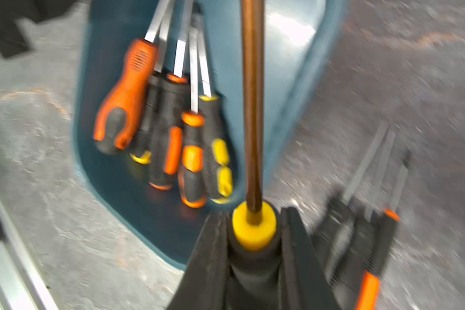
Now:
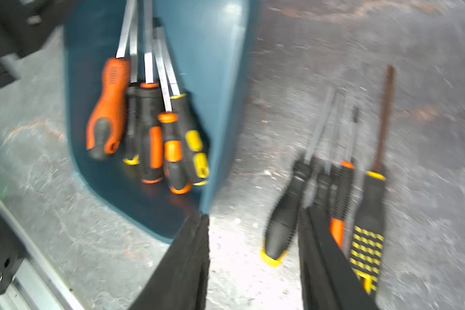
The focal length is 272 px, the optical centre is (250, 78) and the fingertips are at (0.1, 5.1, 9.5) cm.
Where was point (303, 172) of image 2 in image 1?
[340, 213]
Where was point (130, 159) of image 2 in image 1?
[139, 156]
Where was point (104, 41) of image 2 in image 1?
[133, 18]
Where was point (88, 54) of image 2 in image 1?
[112, 30]
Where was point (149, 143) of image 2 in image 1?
[167, 144]
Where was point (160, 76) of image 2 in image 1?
[191, 71]
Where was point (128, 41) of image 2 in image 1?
[160, 24]
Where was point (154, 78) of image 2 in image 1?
[184, 72]
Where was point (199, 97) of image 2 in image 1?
[231, 102]
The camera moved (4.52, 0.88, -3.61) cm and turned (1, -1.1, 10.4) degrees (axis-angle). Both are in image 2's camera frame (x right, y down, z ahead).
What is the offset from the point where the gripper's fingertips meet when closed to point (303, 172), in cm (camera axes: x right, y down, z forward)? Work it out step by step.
Same point in image 1: (340, 213)
Lens distortion: small
Corrected for the turn = (340, 213) rotated by (-1, 1.1, -10.4) degrees = (370, 201)
Parallax in x = 370 - 303 = 67 px
Pixels from centre = 370 - 250 = 120 px
Depth = (focal length * move right - pixels from centre * move ahead) / parallax = (272 * 4.52 - 120 * (-3.61)) / 67 = (1229.44 - (-433.2)) / 67 = 1662.64 / 67 = 24.8 cm
Right of the camera: about 4.8 cm
Down from the camera: about 8.1 cm
From the fingertips = (right, down, depth) - fingertips = (4.8, 8.1, 24.8) - (0.1, 5.1, 9.5) = (4.7, 3.0, 15.3) cm
Between the fingers? no
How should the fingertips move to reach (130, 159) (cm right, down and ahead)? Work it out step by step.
Same point in image 1: (139, 156)
Lens distortion: small
Corrected for the turn = (139, 156) rotated by (-1, 1.1, -10.4) degrees = (161, 179)
Parallax in x = 161 - 130 = 31 px
Pixels from centre = 161 - 250 = -89 px
Depth = (focal length * move right - pixels from centre * move ahead) / parallax = (272 * 4.52 - (-89) * (-3.61)) / 31 = (1229.44 - 321.29) / 31 = 908.15 / 31 = 29.3 cm
Right of the camera: about -13.0 cm
Down from the camera: about 8.2 cm
From the fingertips = (right, down, depth) - fingertips = (-13.0, 8.2, 29.3) - (0.1, 5.1, 9.5) = (-13.1, 3.1, 19.8) cm
Between the fingers? no
